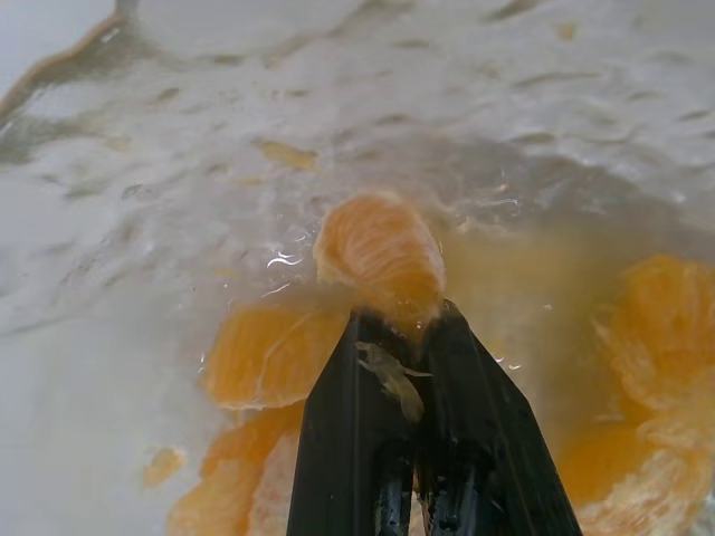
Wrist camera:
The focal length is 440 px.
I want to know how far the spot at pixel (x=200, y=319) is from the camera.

0.109 metres

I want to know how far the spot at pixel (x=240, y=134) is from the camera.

0.090 metres

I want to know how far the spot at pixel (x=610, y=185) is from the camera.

0.090 metres

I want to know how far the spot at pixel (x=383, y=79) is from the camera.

0.082 metres

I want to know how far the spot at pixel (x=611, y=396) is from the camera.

0.090 metres

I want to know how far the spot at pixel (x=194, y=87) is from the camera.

0.086 metres

